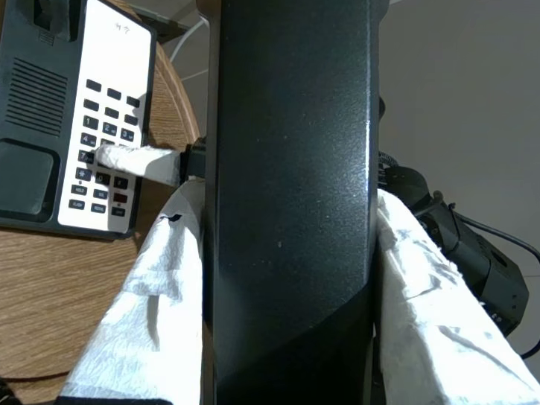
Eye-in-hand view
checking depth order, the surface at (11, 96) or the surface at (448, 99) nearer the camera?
the surface at (11, 96)
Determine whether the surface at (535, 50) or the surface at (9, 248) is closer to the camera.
the surface at (9, 248)
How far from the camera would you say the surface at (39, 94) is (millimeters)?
392 millimetres
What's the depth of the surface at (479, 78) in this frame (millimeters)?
829 millimetres
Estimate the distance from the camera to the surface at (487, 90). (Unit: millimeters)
822 millimetres
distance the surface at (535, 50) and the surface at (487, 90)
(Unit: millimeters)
85 millimetres
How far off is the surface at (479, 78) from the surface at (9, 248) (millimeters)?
754 millimetres
